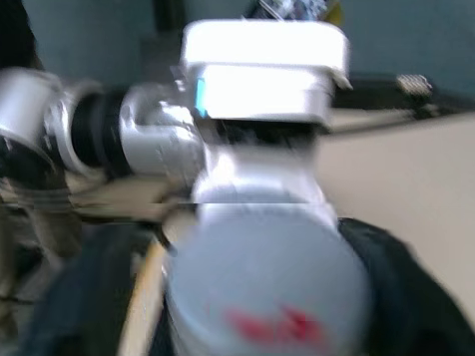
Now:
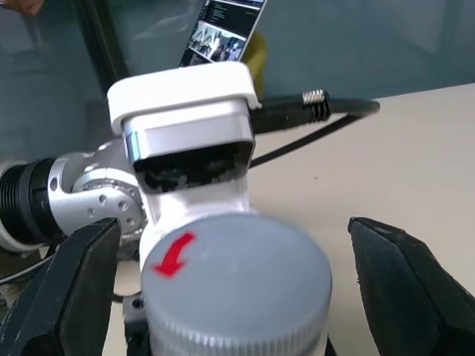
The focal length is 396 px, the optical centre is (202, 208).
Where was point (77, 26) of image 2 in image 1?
out of view
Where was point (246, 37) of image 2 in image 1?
[325, 0]
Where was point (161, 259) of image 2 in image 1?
moved
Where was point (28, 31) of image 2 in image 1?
out of view
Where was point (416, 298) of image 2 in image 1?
on the gripper
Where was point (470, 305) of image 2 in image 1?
on the gripper
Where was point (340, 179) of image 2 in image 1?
[396, 168]
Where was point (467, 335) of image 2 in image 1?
on the gripper
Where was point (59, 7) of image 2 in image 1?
out of view
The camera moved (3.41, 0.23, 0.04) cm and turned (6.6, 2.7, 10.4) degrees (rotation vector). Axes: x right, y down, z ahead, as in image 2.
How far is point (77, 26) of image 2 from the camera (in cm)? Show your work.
Same point in image 1: out of view, so can't triangulate
Depth ≈ 109.7 cm
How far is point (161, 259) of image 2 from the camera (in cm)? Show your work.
Same point in image 1: it moved, so can't triangulate
Depth ≈ 11.6 cm
